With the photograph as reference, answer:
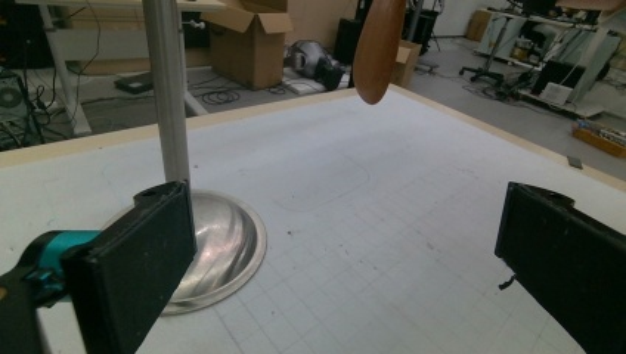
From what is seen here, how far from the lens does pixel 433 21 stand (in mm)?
3568

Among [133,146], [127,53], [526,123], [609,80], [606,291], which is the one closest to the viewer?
[606,291]

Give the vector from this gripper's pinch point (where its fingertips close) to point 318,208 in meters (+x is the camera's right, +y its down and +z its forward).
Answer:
(-0.004, 0.028, 0.246)

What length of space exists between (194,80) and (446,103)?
207.6 centimetres

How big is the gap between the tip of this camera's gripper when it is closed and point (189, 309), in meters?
0.18

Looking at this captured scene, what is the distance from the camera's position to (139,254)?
0.204ft

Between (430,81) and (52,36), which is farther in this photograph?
(430,81)

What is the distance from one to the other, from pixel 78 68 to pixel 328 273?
2491 mm

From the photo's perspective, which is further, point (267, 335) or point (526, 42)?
point (526, 42)

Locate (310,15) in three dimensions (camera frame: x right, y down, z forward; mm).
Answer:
(-24, -1507, 2974)

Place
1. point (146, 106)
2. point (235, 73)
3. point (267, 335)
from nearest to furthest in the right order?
point (267, 335)
point (146, 106)
point (235, 73)

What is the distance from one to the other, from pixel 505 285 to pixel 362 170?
212 millimetres

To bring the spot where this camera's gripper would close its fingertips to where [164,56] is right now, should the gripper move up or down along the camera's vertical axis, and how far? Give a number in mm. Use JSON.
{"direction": "up", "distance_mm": 83}

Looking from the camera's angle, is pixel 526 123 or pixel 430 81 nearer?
pixel 526 123

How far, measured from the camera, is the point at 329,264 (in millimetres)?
295

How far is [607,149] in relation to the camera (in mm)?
2392

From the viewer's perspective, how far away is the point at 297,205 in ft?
1.18

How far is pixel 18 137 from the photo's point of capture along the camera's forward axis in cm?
130.4

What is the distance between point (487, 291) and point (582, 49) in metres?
3.95

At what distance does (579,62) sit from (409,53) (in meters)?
1.74

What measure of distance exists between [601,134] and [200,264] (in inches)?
127.45

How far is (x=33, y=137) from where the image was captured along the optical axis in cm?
135.6

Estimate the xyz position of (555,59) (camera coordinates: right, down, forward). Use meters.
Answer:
(2.433, -1.178, 3.188)

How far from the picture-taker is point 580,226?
0.216 feet

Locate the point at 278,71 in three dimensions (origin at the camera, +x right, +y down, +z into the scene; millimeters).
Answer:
(-262, -789, 2394)

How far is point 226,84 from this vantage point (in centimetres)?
234.2

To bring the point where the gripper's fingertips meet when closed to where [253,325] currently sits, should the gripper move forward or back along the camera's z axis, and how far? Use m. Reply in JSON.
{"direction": "forward", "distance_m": 0.124}
